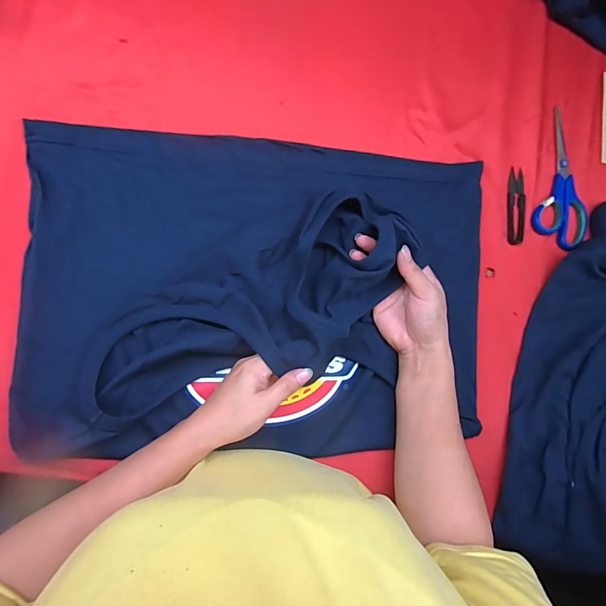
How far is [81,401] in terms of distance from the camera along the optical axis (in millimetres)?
362

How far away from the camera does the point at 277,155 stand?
0.447 meters

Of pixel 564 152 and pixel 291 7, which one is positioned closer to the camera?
pixel 291 7

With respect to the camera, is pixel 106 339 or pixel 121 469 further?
pixel 106 339

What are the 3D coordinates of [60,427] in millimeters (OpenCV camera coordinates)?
(-240, 123, 360)

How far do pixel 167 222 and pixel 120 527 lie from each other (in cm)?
29.8

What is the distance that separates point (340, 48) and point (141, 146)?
270 mm

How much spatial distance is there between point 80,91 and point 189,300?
0.256 metres

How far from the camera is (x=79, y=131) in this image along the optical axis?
403 millimetres

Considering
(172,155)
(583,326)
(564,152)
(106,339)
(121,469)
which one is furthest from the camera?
(564,152)

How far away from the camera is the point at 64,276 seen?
1.250ft

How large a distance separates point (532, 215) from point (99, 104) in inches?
20.98

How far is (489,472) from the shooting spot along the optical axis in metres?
0.453

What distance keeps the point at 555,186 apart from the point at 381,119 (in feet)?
0.808

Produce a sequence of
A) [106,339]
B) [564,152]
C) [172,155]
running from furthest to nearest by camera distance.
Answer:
[564,152] → [172,155] → [106,339]

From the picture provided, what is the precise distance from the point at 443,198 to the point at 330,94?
0.186m

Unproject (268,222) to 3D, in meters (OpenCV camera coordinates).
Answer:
(-0.040, -0.089, 0.425)

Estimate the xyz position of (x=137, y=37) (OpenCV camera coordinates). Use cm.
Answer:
(-18.9, -29.9, 43.3)

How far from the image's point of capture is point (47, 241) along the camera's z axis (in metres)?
0.381

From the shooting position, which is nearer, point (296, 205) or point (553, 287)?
point (296, 205)

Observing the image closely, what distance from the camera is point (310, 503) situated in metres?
0.268

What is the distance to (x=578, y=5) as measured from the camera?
505 millimetres

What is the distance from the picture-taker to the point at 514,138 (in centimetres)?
50.8
